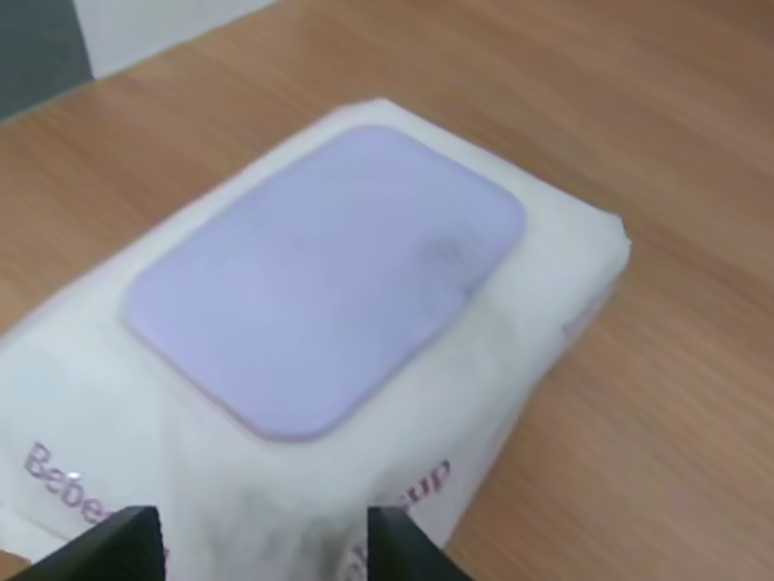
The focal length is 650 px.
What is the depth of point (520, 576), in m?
0.207
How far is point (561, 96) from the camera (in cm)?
35.3
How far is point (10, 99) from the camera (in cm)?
29.5
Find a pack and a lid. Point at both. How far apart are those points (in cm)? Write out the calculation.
Pack: at (274, 400), depth: about 14.6 cm
Lid: at (325, 274), depth: about 16.5 cm
Gap in the image plane: about 3.3 cm
Depth gap = 16.5 - 14.6 = 1.9 cm
Total distance = sqrt(gap in the image plane^2 + depth gap^2) = sqrt(3.3^2 + 1.9^2) = 3.8 cm
